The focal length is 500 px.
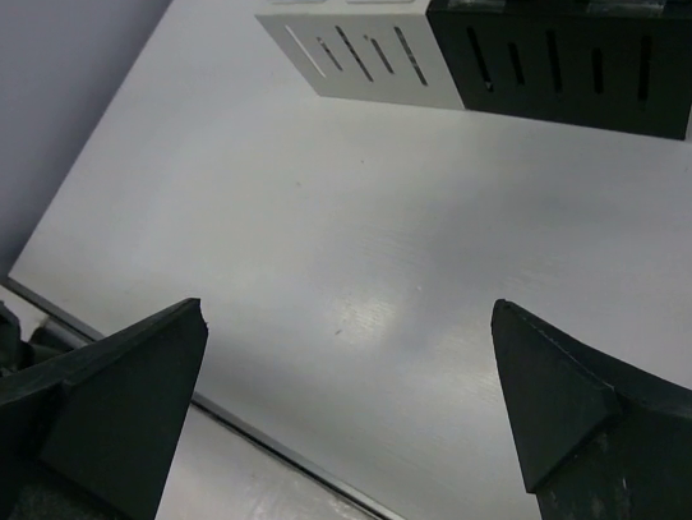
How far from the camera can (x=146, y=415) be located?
114 millimetres

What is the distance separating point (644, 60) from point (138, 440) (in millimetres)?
370

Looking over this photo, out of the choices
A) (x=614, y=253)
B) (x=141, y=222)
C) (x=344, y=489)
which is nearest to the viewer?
(x=614, y=253)

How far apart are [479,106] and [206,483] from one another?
42.8 cm

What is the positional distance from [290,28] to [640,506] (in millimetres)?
488

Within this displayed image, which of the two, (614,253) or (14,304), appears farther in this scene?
(14,304)

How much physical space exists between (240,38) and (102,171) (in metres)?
0.275

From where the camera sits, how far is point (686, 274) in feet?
1.131

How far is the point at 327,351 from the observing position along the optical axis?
45.6 centimetres

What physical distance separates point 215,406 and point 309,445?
11.3cm

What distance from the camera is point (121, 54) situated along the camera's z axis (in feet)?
2.747

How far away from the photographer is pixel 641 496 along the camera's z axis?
0.223ft

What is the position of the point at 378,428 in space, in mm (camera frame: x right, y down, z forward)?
(27, 137, 409)

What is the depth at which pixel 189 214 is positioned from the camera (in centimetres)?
60.9

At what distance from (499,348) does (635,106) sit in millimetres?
320

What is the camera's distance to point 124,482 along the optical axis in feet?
0.343

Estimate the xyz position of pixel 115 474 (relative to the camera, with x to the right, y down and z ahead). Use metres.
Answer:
(-0.045, 0.042, 0.101)

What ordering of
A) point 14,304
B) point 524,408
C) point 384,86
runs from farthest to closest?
point 14,304 > point 384,86 > point 524,408

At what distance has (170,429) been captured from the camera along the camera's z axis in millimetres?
127

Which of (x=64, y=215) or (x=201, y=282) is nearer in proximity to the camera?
(x=201, y=282)

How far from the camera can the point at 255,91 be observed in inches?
25.11

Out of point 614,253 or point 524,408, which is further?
point 614,253

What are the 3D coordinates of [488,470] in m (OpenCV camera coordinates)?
(0.103, 0.152, 0.361)
